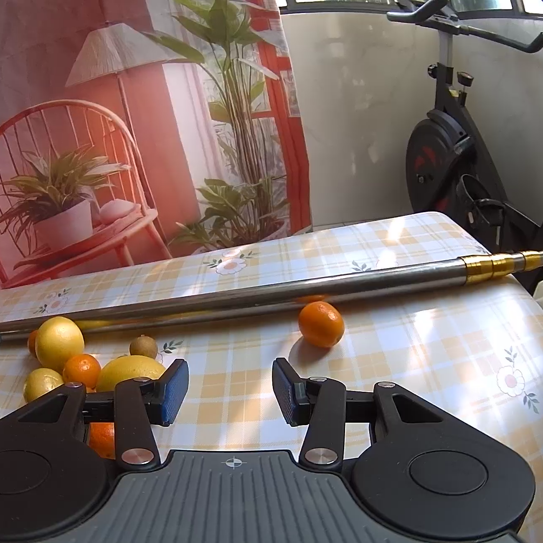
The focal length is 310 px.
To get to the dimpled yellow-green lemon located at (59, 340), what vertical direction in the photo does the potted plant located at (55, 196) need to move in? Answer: down
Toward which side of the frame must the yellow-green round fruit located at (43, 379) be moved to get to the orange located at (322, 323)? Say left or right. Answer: right
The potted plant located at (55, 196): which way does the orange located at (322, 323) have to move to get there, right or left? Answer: left
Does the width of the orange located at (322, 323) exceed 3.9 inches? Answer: no
